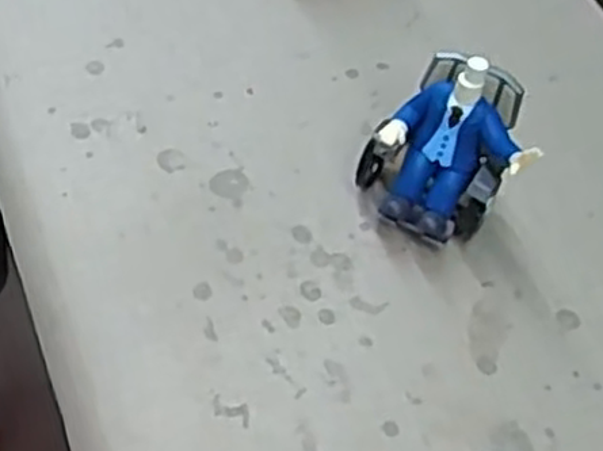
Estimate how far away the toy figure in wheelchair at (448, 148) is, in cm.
33.4
